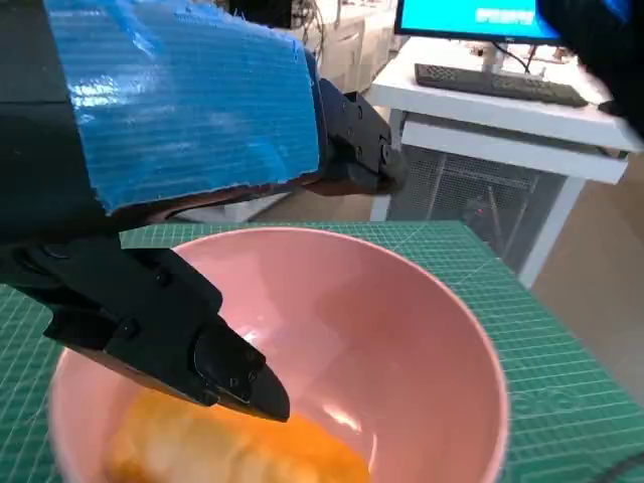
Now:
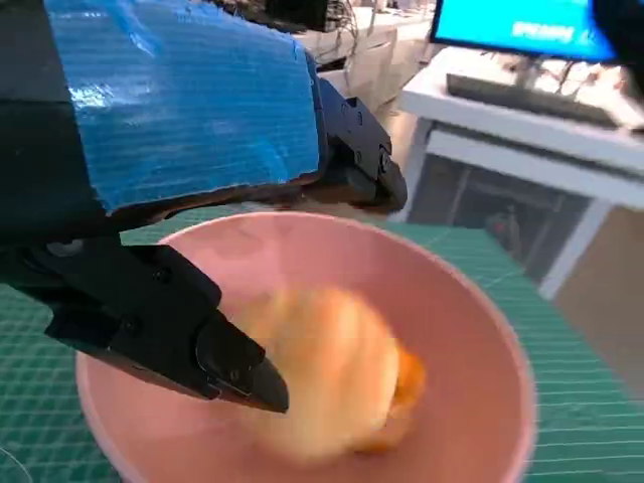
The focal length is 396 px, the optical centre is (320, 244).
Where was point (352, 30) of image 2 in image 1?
[318, 25]
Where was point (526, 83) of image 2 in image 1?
[493, 67]
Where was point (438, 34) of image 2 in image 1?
[402, 25]
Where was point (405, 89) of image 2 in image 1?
[375, 81]
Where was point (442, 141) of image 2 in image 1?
[416, 131]
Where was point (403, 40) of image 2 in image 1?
[371, 31]
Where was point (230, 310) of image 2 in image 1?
hidden
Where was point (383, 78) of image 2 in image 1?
[355, 70]
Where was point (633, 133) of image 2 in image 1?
[601, 109]
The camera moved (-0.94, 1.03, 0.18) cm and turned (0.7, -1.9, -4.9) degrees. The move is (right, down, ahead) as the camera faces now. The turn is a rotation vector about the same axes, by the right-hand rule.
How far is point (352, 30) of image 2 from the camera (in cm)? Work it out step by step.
In image 1: (318, 25)
Lens distortion: small
Without the rotation = (318, 25) rotated by (-0.7, 1.9, 4.9) degrees = (349, 32)
Parallax in x = 349 - 352 = -3 px, too small to triangulate
Depth ~ 201.1 cm
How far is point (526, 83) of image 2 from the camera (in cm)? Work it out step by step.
In image 1: (493, 67)
Lens distortion: small
Without the rotation = (493, 67) rotated by (-0.7, 1.9, 4.9) degrees = (522, 86)
Parallax in x = 522 - 526 = -4 px, too small to triangulate
Depth ~ 104.4 cm
